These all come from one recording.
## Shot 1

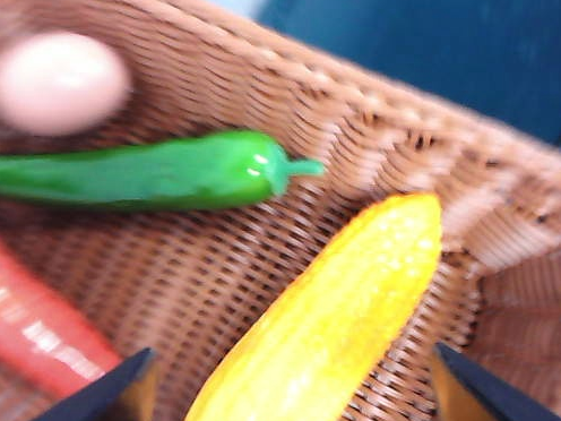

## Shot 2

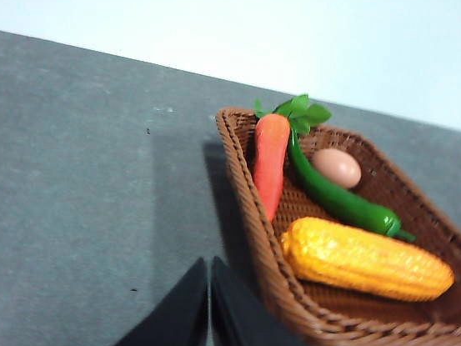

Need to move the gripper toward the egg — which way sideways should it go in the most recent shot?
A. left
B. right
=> B
